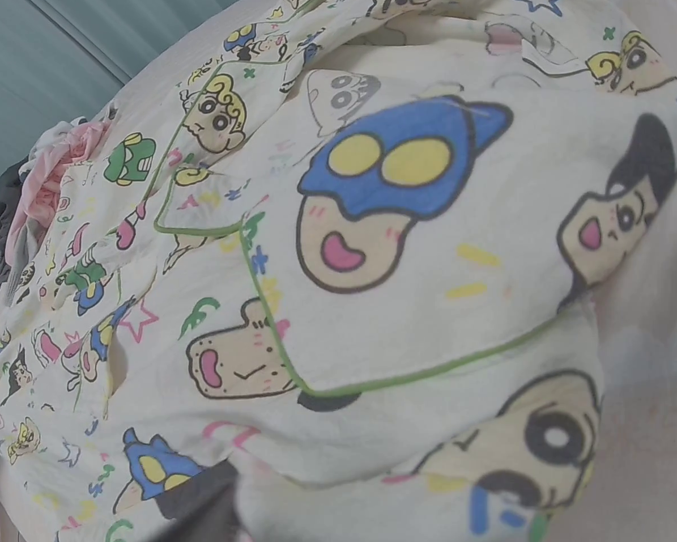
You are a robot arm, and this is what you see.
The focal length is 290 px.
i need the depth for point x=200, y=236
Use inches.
4.3 in
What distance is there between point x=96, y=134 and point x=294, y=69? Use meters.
0.590 m
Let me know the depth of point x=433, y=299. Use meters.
0.063 m
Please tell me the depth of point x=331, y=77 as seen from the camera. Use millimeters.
141 mm
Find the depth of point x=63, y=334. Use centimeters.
16.0 cm
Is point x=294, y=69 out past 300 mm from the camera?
nope
